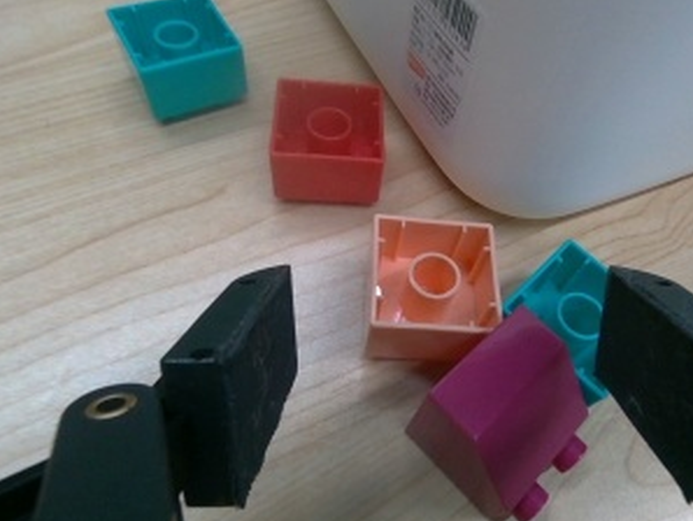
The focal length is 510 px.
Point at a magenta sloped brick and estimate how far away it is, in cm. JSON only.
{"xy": [501, 408], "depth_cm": 10.2}
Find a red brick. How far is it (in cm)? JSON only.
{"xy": [329, 140], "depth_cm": 14.4}
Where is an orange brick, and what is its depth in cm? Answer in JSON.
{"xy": [433, 284], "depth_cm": 13.2}
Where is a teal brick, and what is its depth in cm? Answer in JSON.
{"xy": [570, 315], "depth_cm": 13.3}
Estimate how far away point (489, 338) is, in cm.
10.9
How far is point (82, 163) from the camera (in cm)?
15.4
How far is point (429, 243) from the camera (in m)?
0.134
